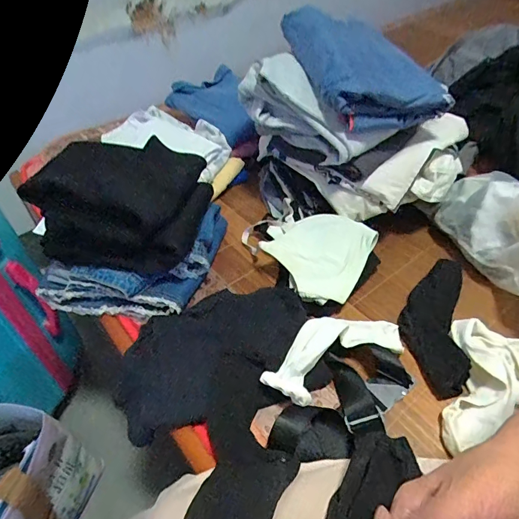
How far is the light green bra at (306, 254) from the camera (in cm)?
67.7
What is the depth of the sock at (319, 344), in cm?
54.9
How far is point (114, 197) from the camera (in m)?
0.576
